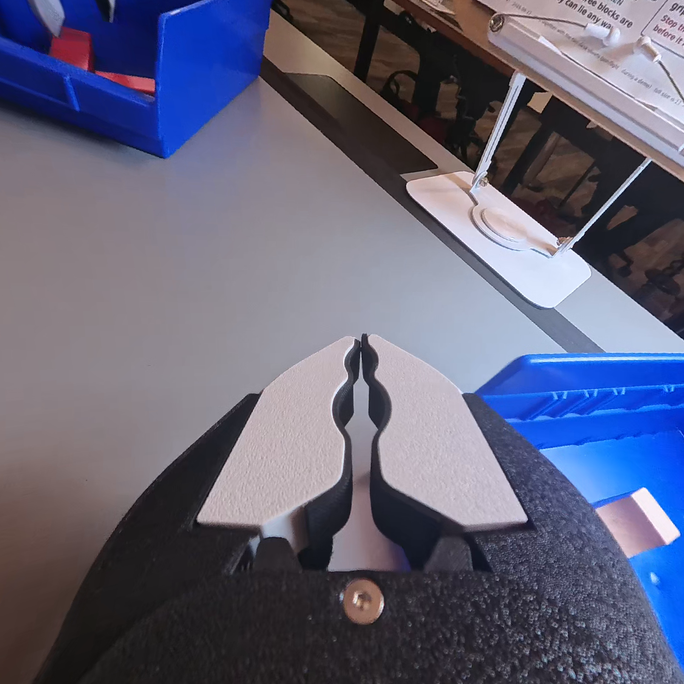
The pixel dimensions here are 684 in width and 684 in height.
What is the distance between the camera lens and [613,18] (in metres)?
0.26

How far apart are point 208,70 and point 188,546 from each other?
41.1 centimetres

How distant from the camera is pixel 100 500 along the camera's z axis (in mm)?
162

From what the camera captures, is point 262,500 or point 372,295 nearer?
point 262,500

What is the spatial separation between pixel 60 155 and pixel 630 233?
2.13 metres

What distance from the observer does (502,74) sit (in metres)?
1.47

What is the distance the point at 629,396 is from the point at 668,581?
5.03 inches

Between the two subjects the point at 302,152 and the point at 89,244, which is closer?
the point at 89,244

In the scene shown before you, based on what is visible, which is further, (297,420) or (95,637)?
(297,420)

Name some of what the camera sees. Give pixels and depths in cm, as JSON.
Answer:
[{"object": "grey table", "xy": [140, 289], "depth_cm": 23.8}, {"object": "pale wooden block", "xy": [635, 527], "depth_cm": 19.1}, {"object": "white document stand", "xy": [507, 236], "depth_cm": 39.8}]

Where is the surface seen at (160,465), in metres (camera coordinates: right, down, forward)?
(-0.090, 0.063, 0.176)

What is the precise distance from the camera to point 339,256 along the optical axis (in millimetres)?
313

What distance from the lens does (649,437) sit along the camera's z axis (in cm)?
27.2

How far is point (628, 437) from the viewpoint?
26.6cm

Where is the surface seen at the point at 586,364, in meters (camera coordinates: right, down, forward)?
(0.114, 0.011, 0.151)

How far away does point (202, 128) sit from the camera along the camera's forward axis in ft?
1.24

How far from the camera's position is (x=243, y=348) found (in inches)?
9.06

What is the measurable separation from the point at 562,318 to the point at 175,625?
1.320ft
